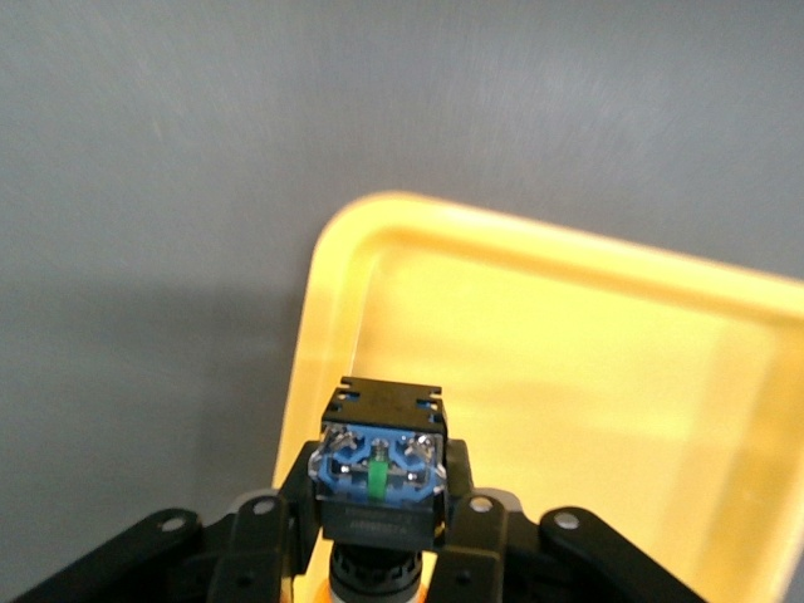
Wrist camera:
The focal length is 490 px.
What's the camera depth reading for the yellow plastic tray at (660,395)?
25.8 cm

